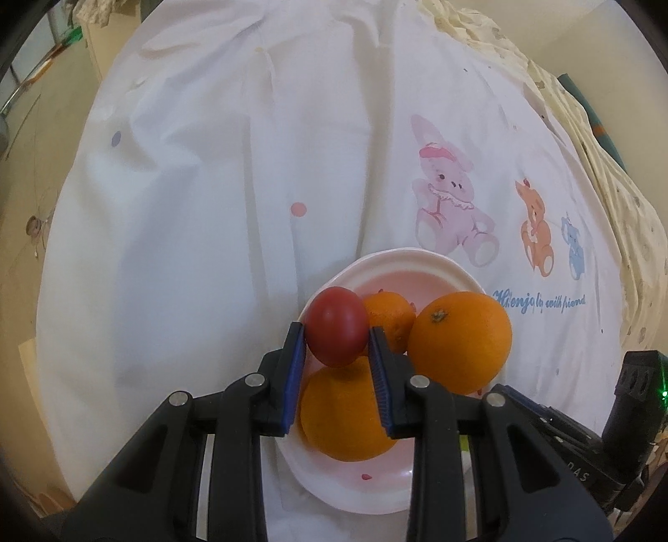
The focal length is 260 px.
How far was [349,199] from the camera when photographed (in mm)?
179

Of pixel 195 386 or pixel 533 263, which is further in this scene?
pixel 533 263

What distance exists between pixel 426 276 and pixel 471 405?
0.121 metres

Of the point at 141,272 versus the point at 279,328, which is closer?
the point at 141,272

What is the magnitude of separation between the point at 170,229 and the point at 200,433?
106 mm

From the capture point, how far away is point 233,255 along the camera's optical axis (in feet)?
0.451

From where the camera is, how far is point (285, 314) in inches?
5.72

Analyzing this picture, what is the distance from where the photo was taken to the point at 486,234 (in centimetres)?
23.0

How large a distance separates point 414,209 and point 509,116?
36.2cm

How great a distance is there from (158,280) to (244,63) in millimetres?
192

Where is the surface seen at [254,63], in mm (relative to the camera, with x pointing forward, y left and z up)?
(167, 72, 181)

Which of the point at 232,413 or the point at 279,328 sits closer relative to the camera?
the point at 232,413

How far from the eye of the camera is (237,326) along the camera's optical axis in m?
0.132

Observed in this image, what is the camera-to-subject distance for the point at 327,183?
175 millimetres

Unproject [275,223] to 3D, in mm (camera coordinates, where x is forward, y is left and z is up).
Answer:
(153, 37, 27)

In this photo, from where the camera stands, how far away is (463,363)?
0.360ft

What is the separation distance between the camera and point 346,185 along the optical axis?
18.1cm

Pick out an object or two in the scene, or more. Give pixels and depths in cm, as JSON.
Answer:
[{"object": "white plate", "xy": [417, 260], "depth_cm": 17.3}, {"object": "cloth", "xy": [233, 200], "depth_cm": 14.2}, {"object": "orange", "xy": [346, 416], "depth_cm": 10.9}, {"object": "red cherry tomato", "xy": [336, 327], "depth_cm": 11.0}]
